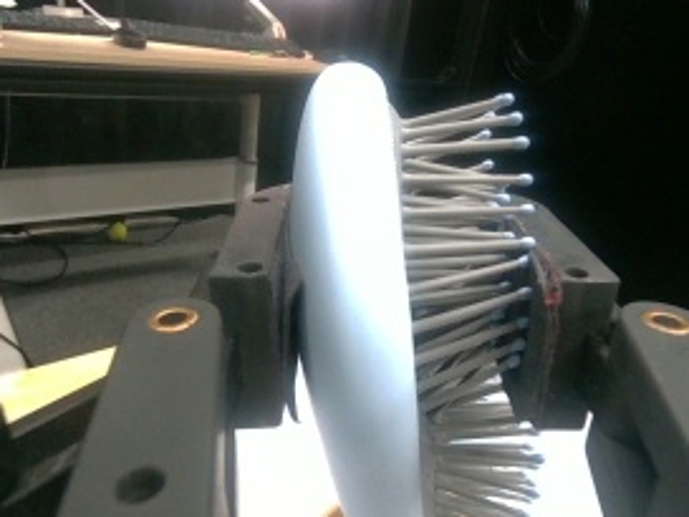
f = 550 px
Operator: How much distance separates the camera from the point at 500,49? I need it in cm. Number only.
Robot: 140
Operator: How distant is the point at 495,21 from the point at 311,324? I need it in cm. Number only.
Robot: 144
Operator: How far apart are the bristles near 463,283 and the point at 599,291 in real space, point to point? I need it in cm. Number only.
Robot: 2
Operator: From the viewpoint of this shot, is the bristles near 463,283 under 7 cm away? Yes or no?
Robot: No.
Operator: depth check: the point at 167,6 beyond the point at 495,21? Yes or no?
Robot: Yes.
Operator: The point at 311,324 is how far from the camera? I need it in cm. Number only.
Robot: 8
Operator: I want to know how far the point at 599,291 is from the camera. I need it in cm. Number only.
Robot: 8
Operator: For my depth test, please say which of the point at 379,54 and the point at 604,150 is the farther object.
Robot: point at 379,54
